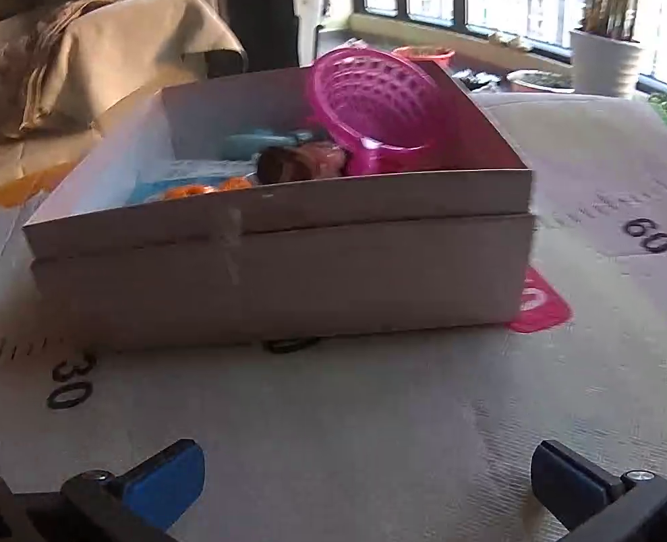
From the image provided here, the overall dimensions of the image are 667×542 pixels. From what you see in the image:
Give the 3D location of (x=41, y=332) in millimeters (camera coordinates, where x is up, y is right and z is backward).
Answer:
(-27, -146, -219)

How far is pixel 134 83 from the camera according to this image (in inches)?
31.53

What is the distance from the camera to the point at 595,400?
0.510 ft

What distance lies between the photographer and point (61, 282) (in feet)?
0.58

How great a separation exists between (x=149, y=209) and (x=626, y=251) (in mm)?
219

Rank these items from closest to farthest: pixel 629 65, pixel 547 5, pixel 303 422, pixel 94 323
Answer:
pixel 303 422
pixel 94 323
pixel 629 65
pixel 547 5

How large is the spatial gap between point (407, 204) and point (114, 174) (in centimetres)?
16.3

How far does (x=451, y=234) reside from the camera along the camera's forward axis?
0.17 metres

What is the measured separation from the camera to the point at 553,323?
19.1 centimetres

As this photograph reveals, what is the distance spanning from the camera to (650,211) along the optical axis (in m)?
0.25

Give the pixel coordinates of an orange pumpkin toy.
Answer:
(200,189)

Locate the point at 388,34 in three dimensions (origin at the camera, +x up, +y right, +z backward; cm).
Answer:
(163.1, 34.7, -316.5)

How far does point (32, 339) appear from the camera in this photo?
0.22 metres

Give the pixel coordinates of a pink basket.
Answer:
[375,101]

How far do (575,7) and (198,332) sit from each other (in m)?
2.56

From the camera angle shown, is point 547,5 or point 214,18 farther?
point 547,5

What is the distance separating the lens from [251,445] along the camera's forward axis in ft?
0.52

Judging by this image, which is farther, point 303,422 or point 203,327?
point 203,327

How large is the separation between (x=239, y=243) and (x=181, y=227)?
0.069 feet
